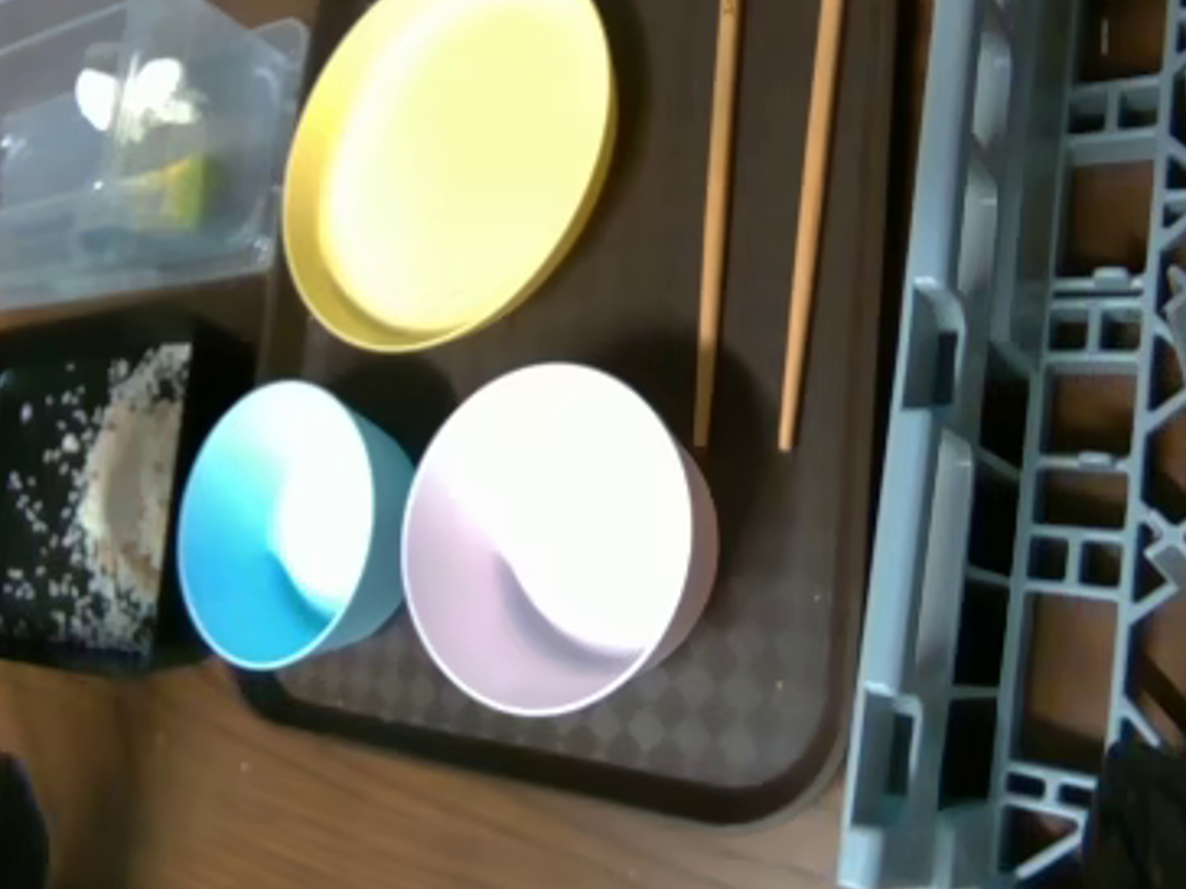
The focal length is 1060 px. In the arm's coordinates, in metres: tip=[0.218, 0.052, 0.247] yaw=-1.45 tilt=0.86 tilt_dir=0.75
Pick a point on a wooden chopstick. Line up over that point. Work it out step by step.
Wooden chopstick: at (809, 197)
Where the gripper would land: (1055, 747)
Gap right in the image: about -0.060 m
Gap up in the image: about 0.184 m
Image right, in the arm's axes = (cos(yaw), sin(yaw)) = (cos(-1.45), sin(-1.45)) = (0.121, -0.993)
Image up, in the arm's axes = (-sin(yaw), cos(yaw)) = (0.993, 0.121)
Move = gap right * image right + gap up * image up = -0.060 * (0.121, -0.993) + 0.184 * (0.993, 0.121) = (0.175, 0.082) m
Goal = tip + move = (0.218, 0.052) + (0.175, 0.082) = (0.393, 0.134) m
Length of the move = sqrt(0.175^2 + 0.082^2) = 0.193 m
Lined up already (within 0.02 m)? 0.193 >= 0.02, so no
